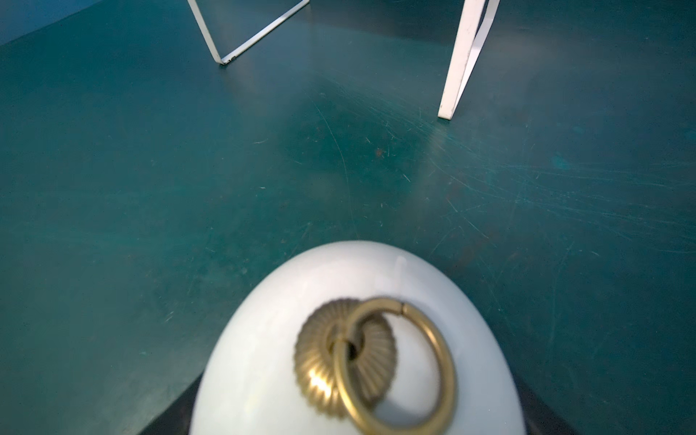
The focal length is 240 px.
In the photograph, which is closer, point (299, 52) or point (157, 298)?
point (157, 298)

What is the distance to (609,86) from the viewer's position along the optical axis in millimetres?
245

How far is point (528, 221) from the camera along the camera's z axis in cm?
17.1

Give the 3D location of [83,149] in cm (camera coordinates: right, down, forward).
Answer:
(-26.8, -5.7, 24.8)

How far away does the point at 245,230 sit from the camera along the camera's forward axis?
0.601ft

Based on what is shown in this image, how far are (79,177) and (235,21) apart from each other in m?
0.331

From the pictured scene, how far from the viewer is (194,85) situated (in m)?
0.303

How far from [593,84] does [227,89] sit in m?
0.400

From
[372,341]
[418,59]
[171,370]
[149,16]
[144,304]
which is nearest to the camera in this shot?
[372,341]

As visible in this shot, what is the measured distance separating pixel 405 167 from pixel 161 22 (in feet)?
1.694

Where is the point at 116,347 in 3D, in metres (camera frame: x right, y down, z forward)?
(-0.137, 0.076, 0.145)

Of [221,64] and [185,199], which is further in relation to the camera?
[221,64]

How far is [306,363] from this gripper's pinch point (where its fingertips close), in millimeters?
43

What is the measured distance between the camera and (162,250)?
0.179 meters

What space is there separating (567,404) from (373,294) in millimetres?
128

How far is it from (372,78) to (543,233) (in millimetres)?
224

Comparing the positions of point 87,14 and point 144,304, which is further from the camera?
point 87,14

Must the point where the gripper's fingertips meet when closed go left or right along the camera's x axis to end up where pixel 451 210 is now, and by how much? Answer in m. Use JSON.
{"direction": "right", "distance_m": 0.077}

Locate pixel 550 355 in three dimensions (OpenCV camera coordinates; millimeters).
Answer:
(107, 71, 128)

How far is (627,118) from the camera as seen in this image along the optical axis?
21.8 centimetres

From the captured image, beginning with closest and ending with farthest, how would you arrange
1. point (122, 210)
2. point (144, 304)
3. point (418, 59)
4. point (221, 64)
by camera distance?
point (144, 304)
point (122, 210)
point (418, 59)
point (221, 64)

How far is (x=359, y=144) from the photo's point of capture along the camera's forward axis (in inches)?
8.86

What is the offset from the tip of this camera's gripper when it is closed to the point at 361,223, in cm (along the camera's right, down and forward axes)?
(1.1, -4.1, 8.4)

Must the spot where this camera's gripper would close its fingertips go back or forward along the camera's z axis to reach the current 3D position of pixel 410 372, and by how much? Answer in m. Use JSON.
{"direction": "back", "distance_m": 0.037}

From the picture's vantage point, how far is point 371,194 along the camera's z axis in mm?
193

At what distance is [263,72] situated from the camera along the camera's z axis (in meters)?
0.309

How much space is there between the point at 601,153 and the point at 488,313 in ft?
0.559
